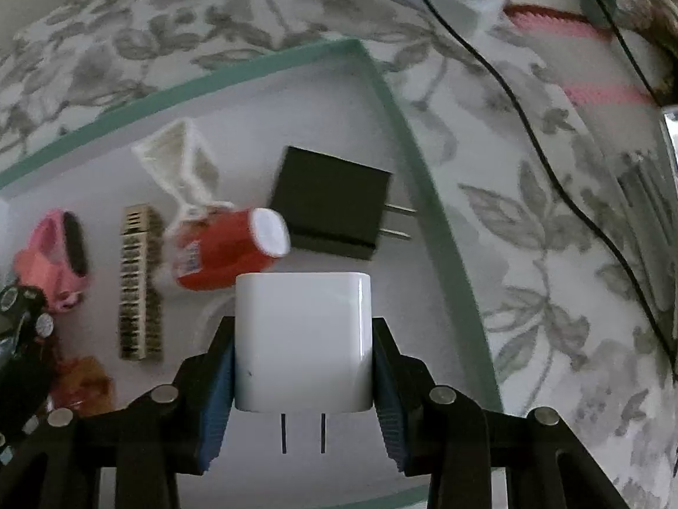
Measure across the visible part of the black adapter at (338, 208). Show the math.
Actual size ≈ 5.0 cm
Edges: (271, 191), (382, 219)
Size in the image = √((382 − 271)² + (219 − 191)²) = 114 px
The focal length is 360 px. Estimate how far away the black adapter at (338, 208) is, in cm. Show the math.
Distance from the camera = focal length × actual size ÷ size in the image = 360 × 5.0 ÷ 114 = 15.8 cm
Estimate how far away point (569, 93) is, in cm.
19.7
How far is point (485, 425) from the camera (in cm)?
6.4
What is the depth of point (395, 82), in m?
0.208
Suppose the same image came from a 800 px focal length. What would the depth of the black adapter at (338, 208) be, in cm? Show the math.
Distance from the camera = focal length × actual size ÷ size in the image = 800 × 5.0 ÷ 114 = 35.1 cm
